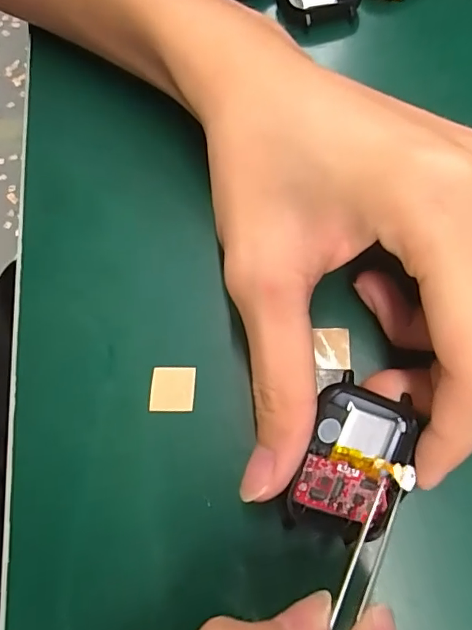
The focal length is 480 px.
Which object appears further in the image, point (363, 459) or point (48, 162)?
point (48, 162)

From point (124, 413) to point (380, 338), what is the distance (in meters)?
0.10

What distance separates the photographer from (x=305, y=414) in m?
0.14

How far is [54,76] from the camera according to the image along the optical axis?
0.749 ft

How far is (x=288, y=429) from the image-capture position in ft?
0.46

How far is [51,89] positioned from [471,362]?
0.22 metres

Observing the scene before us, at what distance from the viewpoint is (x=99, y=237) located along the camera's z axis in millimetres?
201

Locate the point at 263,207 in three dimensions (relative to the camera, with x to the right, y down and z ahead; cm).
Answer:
(0.8, -3.2, 14.0)

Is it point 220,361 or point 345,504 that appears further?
point 220,361

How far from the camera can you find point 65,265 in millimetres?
201

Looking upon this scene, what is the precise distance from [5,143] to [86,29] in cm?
110.2

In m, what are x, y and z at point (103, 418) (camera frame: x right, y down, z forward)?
(-0.046, 0.036, 0.180)

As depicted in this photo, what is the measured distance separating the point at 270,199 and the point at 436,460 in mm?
90

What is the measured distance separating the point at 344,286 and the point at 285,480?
0.07 meters

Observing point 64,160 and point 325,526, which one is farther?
point 64,160

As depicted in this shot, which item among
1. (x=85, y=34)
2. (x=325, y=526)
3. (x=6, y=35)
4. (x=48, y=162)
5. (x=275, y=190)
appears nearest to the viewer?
(x=275, y=190)

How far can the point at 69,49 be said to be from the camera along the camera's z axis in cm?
22.5

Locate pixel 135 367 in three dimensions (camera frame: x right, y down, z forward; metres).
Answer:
(-0.036, 0.019, 0.182)

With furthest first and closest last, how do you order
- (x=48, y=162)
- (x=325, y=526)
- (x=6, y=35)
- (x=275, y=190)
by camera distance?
(x=6, y=35)
(x=48, y=162)
(x=325, y=526)
(x=275, y=190)

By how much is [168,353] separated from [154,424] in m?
0.03

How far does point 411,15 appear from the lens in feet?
0.74

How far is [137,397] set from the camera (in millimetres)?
180

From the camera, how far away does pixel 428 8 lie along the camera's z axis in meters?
0.22
